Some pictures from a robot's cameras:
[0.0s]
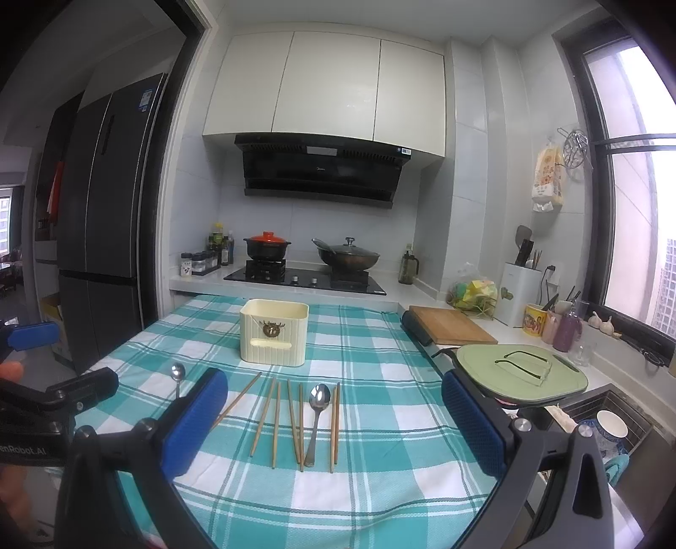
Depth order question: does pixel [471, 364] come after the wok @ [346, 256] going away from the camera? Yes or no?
No
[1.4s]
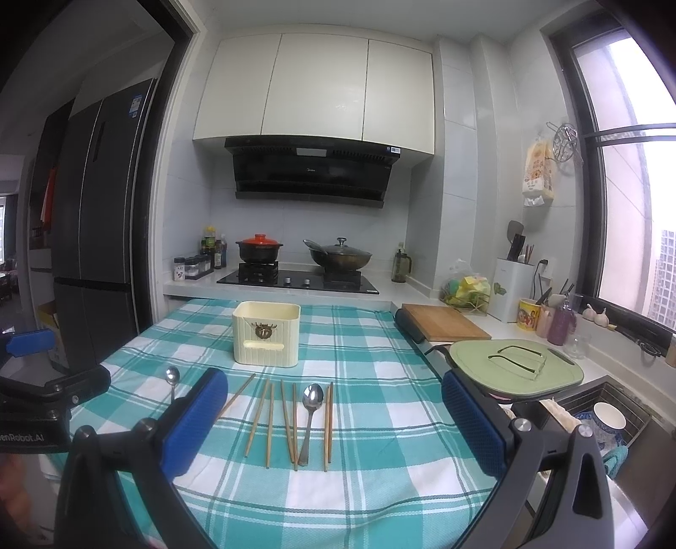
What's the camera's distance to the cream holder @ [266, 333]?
About 0.562 m
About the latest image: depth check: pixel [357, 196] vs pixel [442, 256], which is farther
Pixel [357, 196]
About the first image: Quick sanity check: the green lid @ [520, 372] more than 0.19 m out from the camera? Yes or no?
Yes
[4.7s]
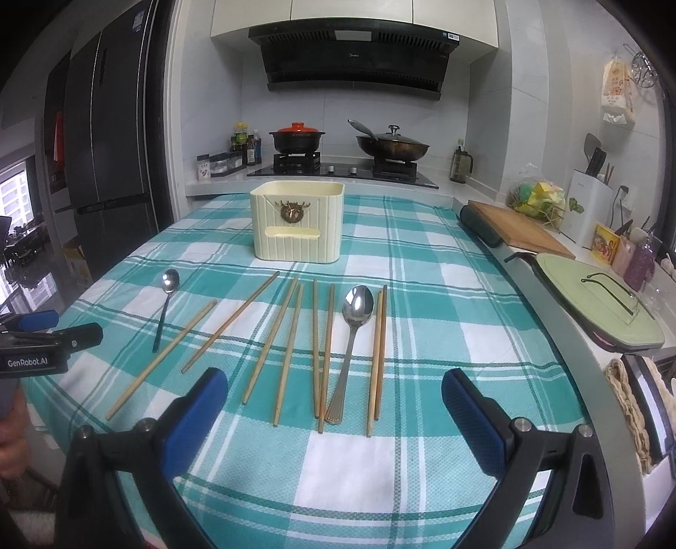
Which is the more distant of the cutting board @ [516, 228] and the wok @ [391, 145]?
The wok
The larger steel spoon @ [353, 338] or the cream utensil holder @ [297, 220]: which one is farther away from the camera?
The cream utensil holder
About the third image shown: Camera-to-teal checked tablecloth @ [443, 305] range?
About 0.364 m
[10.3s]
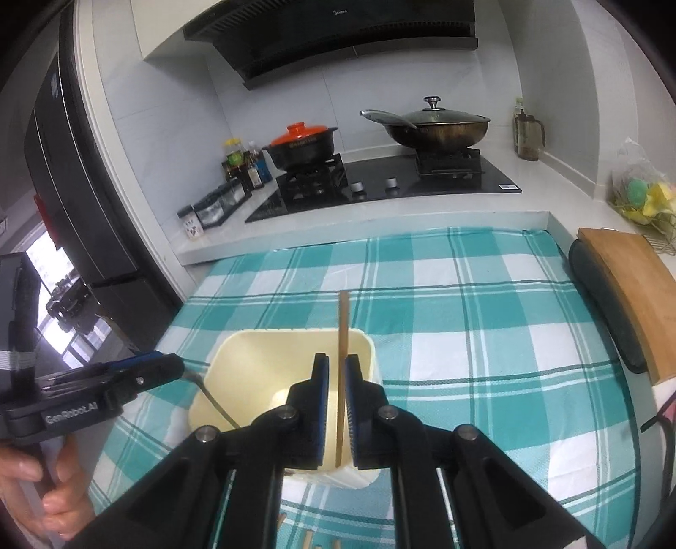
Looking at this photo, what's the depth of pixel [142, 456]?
About 0.270 m
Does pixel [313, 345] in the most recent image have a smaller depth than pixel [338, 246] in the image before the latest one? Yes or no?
Yes
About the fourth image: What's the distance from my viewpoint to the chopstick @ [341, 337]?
About 0.132 m
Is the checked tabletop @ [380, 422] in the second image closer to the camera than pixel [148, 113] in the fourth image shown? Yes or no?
Yes
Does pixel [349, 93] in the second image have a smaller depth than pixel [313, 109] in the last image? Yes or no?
No
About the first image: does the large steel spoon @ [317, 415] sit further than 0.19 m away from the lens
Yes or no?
Yes
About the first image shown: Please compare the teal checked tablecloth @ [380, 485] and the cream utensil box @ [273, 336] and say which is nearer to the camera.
The teal checked tablecloth
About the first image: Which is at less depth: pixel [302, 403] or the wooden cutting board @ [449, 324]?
Pixel [302, 403]
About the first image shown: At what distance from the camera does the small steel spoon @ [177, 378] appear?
About 0.449 m
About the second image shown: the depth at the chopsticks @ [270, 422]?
About 0.393 m
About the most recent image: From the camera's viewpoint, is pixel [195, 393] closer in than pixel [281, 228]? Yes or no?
Yes
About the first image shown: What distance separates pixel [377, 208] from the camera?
About 1.495 m
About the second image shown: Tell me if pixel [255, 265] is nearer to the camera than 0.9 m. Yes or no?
No
